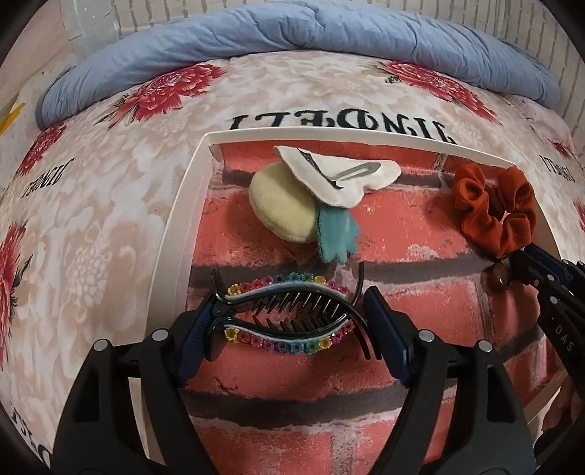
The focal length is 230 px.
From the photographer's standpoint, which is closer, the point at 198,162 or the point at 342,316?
the point at 342,316

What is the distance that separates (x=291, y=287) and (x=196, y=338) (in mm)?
46

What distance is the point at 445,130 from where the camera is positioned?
226 mm

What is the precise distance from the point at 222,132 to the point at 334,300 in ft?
0.47

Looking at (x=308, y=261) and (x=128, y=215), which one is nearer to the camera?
(x=308, y=261)

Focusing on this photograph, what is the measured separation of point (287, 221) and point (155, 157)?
0.18 m

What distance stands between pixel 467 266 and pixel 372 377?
0.348 ft

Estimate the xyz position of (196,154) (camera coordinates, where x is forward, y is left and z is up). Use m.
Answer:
(0.142, 0.067, 0.055)

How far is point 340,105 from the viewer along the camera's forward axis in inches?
9.27

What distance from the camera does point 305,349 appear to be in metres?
0.09

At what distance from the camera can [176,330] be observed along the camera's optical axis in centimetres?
7.2

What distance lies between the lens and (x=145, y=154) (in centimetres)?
20.3

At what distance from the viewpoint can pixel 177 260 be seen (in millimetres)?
117

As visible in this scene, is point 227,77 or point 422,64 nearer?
point 227,77

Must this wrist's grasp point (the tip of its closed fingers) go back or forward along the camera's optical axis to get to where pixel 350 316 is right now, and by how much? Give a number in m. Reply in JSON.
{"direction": "back", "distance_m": 0.035}

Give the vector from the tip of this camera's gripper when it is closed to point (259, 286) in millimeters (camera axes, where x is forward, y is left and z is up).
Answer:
(-29, 15, 10)

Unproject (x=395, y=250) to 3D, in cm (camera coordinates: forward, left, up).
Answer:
(13.7, -6.8, -1.2)

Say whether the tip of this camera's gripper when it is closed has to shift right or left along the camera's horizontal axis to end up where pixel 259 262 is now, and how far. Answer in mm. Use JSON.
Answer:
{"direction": "left", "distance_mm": 19}

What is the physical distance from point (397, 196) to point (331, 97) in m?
0.17

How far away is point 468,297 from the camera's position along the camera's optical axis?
11.7 cm

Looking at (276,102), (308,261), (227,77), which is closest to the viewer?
(308,261)

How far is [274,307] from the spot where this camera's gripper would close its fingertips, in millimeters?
27

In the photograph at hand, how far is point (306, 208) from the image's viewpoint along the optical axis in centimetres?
11.1

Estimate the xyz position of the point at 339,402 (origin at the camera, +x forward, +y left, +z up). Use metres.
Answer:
(0.092, -0.024, -0.088)

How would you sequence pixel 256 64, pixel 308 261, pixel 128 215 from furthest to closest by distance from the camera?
pixel 256 64, pixel 128 215, pixel 308 261

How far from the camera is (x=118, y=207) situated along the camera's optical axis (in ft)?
0.54

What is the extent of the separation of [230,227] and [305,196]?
61mm
